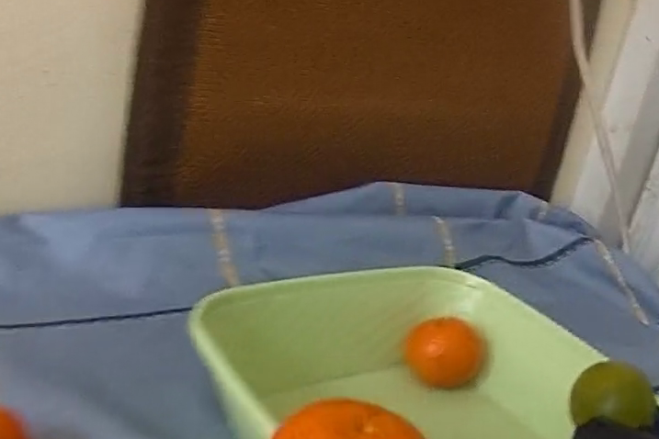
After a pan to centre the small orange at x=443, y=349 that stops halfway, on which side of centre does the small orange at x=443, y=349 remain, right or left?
right
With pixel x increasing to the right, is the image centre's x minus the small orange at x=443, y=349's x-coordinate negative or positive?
negative
